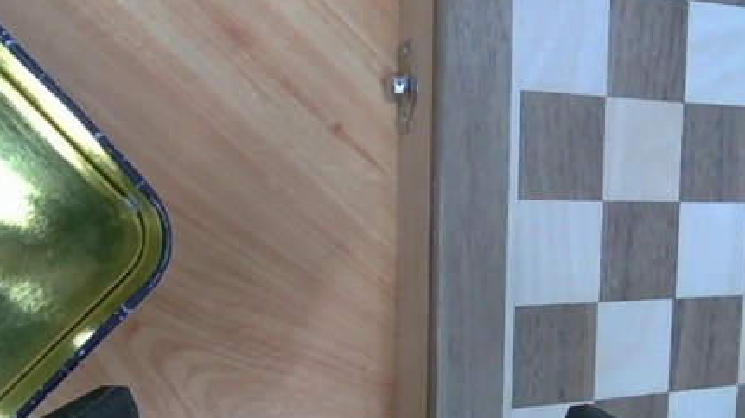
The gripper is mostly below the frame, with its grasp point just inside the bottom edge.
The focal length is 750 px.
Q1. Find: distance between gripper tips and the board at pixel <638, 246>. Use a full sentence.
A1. The board at pixel <638, 246> lies roughly 5.1 in from the fingertips.

